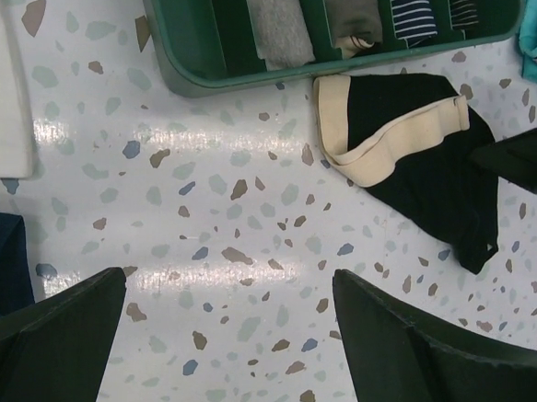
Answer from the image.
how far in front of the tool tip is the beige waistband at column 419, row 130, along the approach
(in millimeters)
220 mm
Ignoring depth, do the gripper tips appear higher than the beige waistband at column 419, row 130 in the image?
no
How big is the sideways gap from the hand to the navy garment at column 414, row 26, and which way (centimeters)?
right by 14.6 cm
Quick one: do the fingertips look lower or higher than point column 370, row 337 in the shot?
higher
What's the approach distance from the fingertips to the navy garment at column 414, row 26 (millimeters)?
227 mm
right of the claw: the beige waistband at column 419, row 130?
yes
